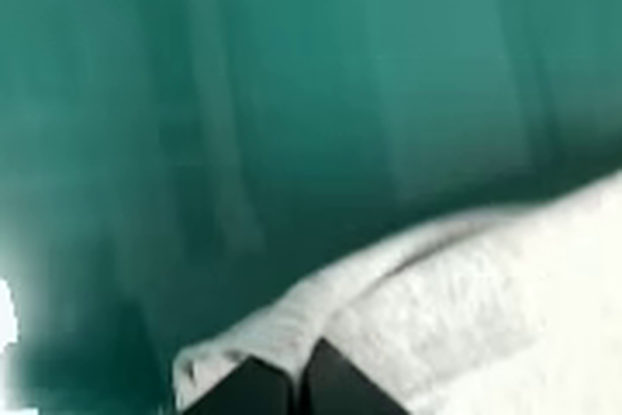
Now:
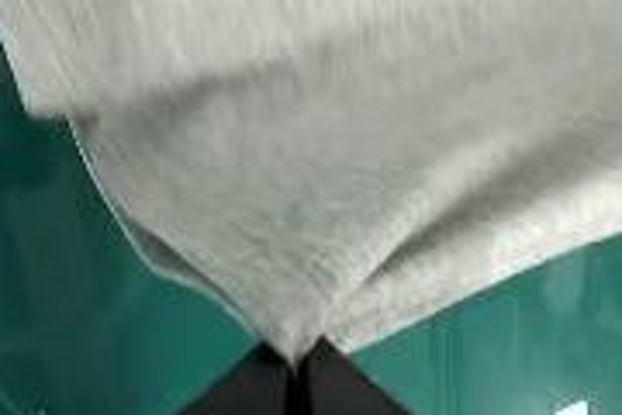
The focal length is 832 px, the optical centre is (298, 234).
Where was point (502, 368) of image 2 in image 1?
out of view
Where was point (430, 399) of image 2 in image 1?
out of view
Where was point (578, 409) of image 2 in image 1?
out of view
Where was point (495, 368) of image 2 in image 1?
out of view
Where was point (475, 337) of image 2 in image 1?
out of view
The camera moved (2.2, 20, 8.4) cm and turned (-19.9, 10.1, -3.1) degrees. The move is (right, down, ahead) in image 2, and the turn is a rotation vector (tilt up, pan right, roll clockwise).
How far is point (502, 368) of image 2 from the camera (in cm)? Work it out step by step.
Match in image 1: out of view, so can't triangulate
Estimated depth ≈ 39.6 cm
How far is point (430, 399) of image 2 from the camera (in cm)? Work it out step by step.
Match in image 1: out of view, so can't triangulate
Estimated depth ≈ 37.7 cm
